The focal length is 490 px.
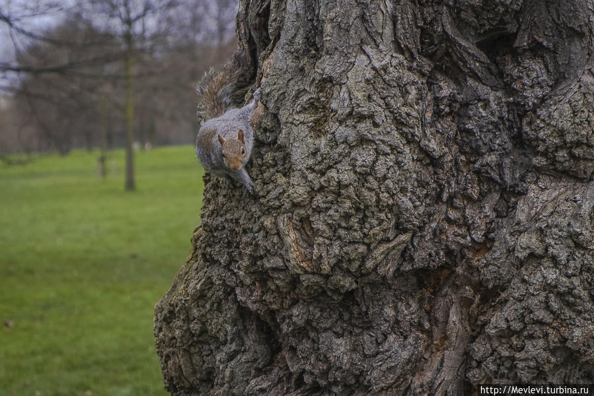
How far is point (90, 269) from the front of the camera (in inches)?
279

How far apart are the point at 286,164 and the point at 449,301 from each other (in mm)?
786

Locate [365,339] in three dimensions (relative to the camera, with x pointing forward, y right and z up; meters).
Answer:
(1.80, 0.25, -0.52)

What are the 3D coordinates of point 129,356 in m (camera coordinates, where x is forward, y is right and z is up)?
(4.39, -1.50, -1.42)

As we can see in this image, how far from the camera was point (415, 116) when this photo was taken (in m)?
1.64

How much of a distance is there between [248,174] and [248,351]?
0.73m

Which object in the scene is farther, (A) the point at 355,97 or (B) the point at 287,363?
(B) the point at 287,363

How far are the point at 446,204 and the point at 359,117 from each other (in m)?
0.45

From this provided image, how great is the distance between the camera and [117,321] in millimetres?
5145

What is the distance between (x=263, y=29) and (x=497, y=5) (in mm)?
883

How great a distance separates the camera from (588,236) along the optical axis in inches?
60.4

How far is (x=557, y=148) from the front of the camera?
162 centimetres

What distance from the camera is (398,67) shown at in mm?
1643

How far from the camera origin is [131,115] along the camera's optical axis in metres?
15.8

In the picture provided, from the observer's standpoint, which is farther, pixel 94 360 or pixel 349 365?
pixel 94 360

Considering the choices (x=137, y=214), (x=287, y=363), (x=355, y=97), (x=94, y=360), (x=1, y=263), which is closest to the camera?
(x=355, y=97)

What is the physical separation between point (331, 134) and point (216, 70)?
3.33 ft

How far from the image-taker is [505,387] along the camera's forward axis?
167cm

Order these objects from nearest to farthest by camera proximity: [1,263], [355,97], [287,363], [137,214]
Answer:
[355,97], [287,363], [1,263], [137,214]

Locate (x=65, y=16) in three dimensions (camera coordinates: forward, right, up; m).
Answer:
(5.54, -2.63, 2.06)

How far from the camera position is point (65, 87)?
21.0ft

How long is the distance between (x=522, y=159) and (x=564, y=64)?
0.34 metres

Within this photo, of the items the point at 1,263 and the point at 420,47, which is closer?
the point at 420,47
